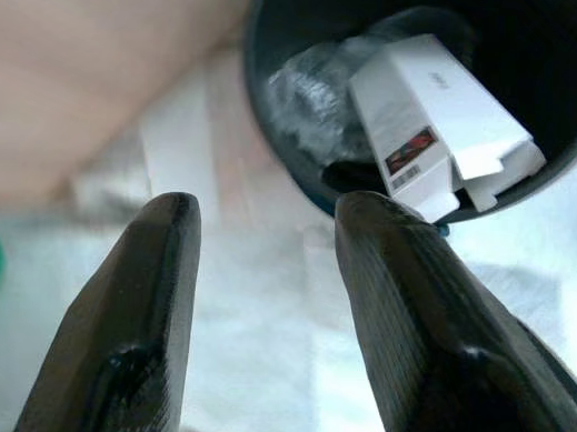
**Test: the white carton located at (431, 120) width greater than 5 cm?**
Yes

